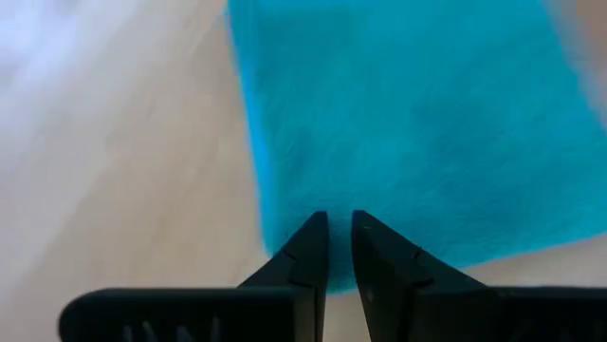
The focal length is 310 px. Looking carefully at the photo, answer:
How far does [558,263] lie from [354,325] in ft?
0.298

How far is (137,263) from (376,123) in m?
0.135

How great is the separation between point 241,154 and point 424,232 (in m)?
0.096

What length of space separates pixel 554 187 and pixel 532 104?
0.038m

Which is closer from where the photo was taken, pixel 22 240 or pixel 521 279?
pixel 521 279

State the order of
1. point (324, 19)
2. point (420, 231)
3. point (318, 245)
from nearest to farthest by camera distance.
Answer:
point (318, 245) < point (420, 231) < point (324, 19)

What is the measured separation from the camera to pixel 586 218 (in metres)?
0.127

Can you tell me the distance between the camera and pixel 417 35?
148mm

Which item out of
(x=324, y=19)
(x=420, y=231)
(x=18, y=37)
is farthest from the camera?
(x=18, y=37)

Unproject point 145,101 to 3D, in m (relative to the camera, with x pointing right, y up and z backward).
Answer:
(-0.093, 0.042, -0.177)

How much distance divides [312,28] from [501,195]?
118 mm

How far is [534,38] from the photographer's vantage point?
5.66 inches

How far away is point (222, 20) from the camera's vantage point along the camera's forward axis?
0.611 feet

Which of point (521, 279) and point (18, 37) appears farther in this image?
point (18, 37)

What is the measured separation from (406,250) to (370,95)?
91 millimetres

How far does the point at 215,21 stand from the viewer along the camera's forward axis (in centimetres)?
18.7

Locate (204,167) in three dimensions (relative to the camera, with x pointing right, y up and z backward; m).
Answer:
(-0.053, 0.003, -0.161)

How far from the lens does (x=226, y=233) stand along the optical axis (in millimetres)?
150

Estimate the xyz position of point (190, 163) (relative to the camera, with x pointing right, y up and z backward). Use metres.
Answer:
(-0.061, 0.005, -0.163)

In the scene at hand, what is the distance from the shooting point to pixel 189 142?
6.55 inches

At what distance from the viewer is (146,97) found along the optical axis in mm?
177

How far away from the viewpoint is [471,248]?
12.7 cm

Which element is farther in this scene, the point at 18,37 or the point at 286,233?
the point at 18,37
